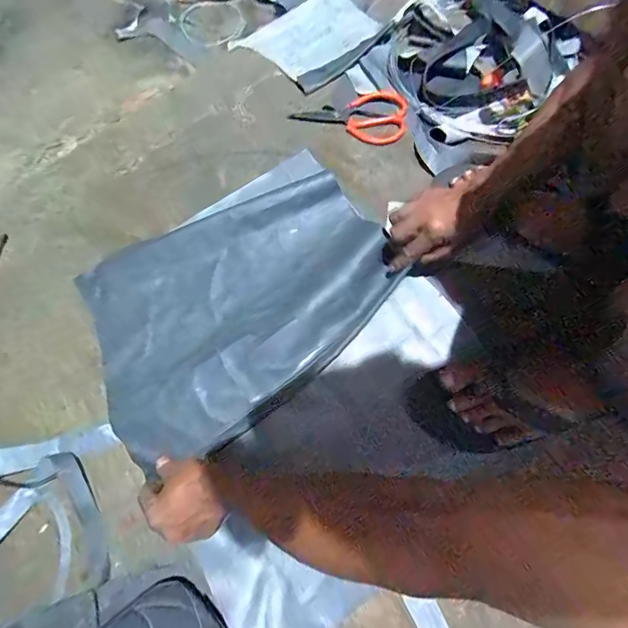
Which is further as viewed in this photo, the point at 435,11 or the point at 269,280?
the point at 435,11

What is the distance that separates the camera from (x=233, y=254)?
1.919 ft

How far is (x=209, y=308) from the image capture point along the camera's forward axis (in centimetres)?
56.9

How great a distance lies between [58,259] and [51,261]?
0.011 m

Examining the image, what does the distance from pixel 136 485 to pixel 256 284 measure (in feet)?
1.026

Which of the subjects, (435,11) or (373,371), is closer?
(373,371)

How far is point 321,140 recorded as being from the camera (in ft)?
2.139

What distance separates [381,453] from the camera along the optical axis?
1.567 feet

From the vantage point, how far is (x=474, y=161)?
58.7 cm

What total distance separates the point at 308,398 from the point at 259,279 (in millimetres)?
193

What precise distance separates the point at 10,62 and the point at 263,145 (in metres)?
0.872

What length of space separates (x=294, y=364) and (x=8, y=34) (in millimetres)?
1206

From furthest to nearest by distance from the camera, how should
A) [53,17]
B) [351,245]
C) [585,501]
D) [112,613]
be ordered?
[53,17] > [351,245] > [112,613] > [585,501]

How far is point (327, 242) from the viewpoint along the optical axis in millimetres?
584

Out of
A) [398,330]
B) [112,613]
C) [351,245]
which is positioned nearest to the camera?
[112,613]

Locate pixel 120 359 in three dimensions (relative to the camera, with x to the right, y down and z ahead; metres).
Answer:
(-0.284, 0.066, 0.558)

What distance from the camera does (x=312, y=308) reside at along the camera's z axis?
53.6cm

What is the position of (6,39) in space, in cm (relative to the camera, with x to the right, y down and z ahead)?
(-79.9, -71.3, 98.3)

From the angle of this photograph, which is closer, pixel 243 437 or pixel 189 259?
pixel 243 437

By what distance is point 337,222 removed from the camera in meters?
0.593

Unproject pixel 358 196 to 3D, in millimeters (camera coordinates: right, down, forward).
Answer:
(74, -194, 624)

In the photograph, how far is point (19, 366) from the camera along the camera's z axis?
1.840ft

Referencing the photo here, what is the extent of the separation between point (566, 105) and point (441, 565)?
0.451 meters
